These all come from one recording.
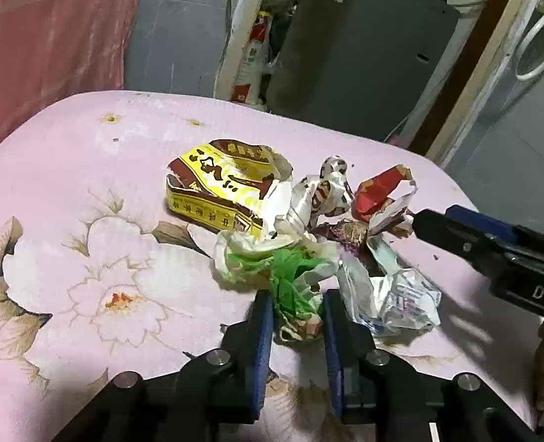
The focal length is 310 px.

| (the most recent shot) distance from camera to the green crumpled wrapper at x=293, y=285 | 114 millimeters |
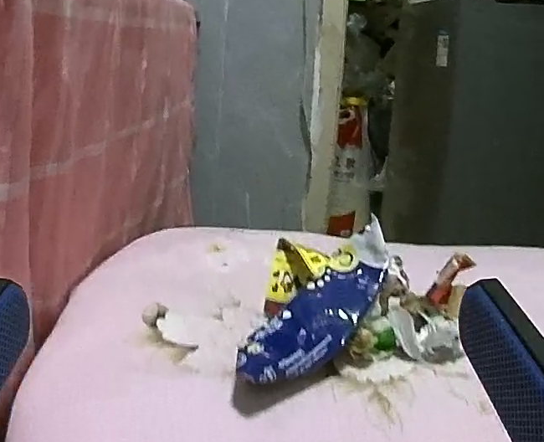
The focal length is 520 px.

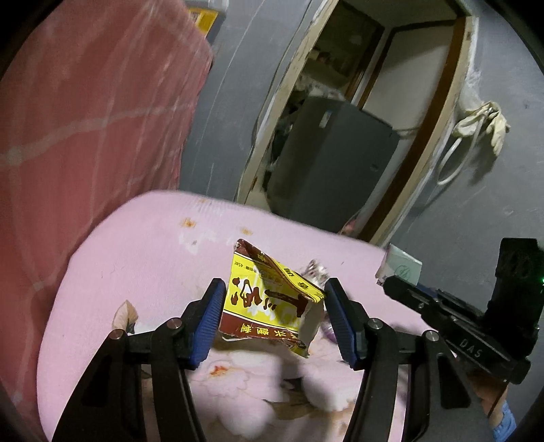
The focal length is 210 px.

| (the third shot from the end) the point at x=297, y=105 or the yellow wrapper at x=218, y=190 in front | the yellow wrapper at x=218, y=190 |
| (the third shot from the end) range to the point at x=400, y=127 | 1172 millimeters |
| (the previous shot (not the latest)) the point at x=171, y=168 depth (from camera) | 675 millimeters |
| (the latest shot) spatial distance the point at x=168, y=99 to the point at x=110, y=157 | 149 millimeters |
